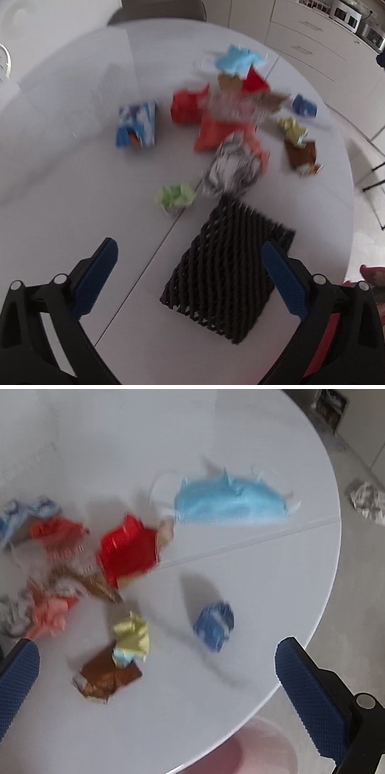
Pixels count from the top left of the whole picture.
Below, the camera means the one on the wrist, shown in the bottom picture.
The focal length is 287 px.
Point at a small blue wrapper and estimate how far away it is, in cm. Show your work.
Pixel: (214, 624)
Edge pixels: (204, 643), (226, 602)
Apparent span = sqrt((226 - 204)^2 + (643 - 602)^2) = 47 px
Real span ≈ 4.8 cm
Depth = focal length * real span / apparent span = 287 * 4.8 / 47 = 29.3 cm
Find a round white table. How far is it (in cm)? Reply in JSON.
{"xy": [204, 409], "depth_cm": 51.0}
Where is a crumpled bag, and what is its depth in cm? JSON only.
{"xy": [375, 501], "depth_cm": 127.5}
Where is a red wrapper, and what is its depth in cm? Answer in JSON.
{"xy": [127, 548], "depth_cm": 29.6}
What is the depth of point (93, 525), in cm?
37.2
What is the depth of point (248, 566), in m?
0.337
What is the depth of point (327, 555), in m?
0.342
